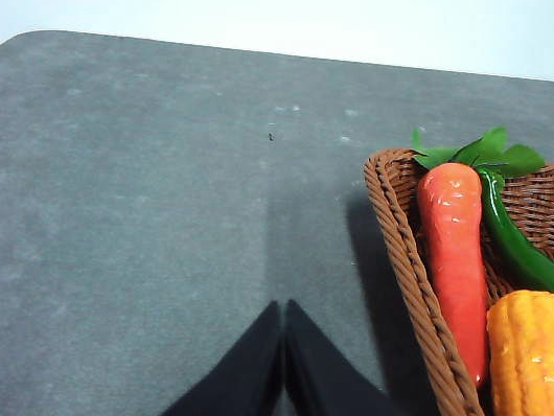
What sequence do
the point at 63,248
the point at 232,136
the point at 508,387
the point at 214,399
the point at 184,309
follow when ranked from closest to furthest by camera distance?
the point at 214,399
the point at 508,387
the point at 184,309
the point at 63,248
the point at 232,136

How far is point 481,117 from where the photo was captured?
1.934ft

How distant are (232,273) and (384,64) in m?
0.541

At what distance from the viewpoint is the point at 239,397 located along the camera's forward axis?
8.0 cm

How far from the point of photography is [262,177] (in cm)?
41.4

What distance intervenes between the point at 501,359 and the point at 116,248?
236mm

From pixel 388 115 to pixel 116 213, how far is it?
348mm

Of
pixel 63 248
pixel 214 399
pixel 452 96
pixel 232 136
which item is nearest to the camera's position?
pixel 214 399

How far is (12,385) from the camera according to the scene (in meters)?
0.231

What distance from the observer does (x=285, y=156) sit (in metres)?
0.451

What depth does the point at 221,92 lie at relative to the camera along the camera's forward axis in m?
0.568

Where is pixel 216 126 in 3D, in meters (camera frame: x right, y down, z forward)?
(-0.062, -0.083, 0.487)

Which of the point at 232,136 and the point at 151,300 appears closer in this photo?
the point at 151,300

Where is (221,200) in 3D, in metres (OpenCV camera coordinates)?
(-0.045, -0.006, 0.379)

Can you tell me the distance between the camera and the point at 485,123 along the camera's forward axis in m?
0.573

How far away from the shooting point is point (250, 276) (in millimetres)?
310

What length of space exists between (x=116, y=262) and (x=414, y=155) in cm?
21.2

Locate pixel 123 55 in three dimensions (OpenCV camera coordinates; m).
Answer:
(-0.204, -0.204, 0.639)

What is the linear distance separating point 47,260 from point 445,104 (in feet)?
1.674

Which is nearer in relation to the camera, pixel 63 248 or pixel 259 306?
pixel 259 306

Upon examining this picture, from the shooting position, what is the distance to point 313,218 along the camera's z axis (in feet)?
1.215

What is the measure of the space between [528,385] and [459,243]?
0.098 m

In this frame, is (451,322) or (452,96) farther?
(452,96)
